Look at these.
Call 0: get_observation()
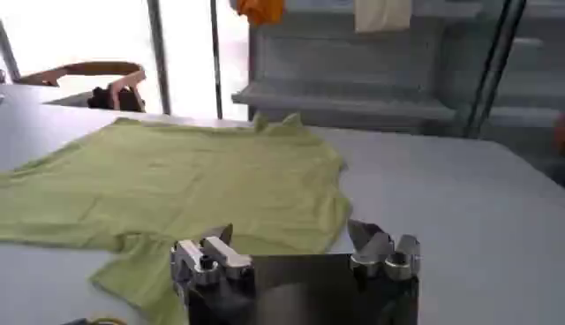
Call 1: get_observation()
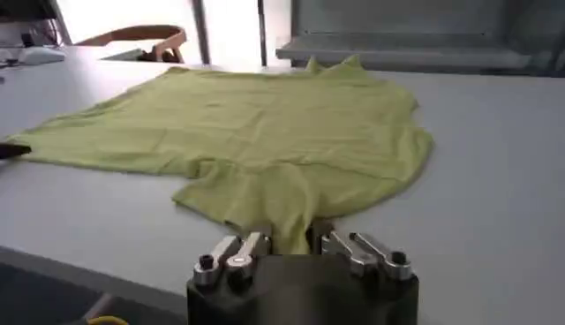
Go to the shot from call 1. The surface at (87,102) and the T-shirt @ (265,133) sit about 14.5 inches from each other.
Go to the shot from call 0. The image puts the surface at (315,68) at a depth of 59.2 inches.
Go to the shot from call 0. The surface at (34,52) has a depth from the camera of 81.1 inches.
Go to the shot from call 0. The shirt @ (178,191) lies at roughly 15.8 inches from the camera.
